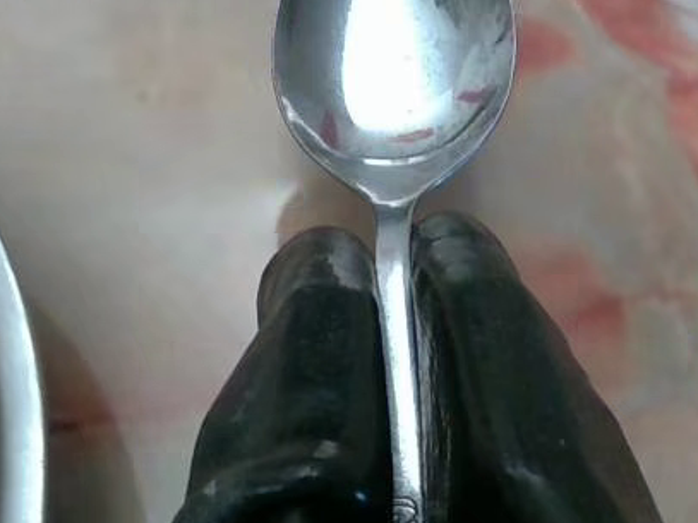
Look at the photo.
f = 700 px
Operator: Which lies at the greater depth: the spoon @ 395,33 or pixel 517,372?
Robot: the spoon @ 395,33
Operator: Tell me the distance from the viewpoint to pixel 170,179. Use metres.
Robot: 0.130 m
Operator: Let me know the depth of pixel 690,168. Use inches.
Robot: 5.7 in
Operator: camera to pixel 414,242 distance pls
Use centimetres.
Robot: 9.2 cm
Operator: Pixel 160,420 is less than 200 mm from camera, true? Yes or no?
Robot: yes
